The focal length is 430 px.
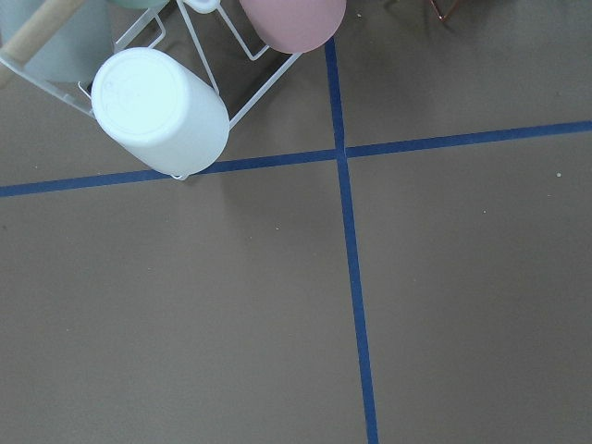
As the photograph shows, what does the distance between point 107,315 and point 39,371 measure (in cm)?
8.7

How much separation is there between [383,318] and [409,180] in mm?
131

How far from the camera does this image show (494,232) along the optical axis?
40.0 cm

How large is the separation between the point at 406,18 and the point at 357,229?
20.4 cm

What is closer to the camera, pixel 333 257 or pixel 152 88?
pixel 152 88

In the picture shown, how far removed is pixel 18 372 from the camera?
1.358ft

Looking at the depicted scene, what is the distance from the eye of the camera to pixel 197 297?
40.9cm

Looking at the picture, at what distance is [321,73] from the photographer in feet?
1.335

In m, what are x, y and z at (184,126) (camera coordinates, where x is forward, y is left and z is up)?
(0.253, 0.066, 0.058)

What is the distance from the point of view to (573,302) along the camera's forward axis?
1.303 feet

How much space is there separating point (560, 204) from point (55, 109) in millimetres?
487

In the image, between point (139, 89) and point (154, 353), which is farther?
point (154, 353)

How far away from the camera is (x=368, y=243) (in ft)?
1.326

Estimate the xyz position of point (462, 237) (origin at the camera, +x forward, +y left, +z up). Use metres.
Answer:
(0.401, -0.154, -0.012)

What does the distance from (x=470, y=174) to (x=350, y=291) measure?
0.157 meters

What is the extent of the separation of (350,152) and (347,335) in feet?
0.565

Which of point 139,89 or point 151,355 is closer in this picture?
point 139,89

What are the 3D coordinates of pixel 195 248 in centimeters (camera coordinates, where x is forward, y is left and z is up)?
(40.9, 9.6, -2.3)

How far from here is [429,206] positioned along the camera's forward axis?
402mm

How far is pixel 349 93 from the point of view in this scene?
40.6 cm

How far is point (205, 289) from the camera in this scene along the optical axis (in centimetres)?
40.9
